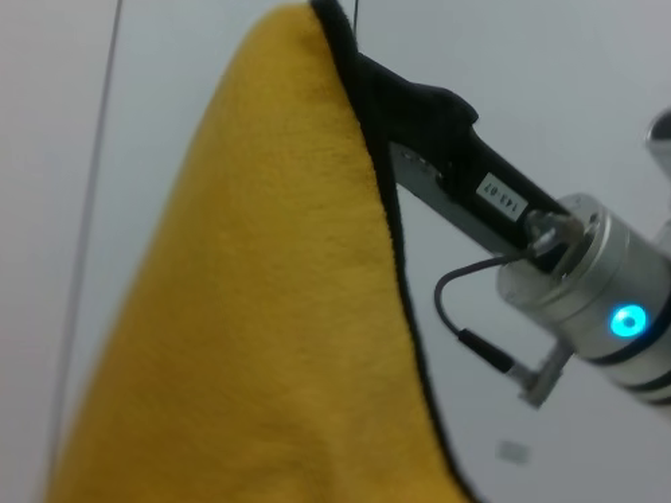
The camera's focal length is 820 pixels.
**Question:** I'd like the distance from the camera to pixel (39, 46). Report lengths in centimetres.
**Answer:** 54.6

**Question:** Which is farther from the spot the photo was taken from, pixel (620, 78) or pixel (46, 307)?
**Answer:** pixel (620, 78)

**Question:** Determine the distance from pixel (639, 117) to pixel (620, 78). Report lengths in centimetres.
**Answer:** 4.7

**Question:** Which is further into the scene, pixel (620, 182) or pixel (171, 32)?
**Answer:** pixel (620, 182)

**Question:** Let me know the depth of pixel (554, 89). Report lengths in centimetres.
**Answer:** 88.7

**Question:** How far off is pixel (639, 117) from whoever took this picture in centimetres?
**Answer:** 86.5

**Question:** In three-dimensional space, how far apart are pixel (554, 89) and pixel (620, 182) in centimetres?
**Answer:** 12.1

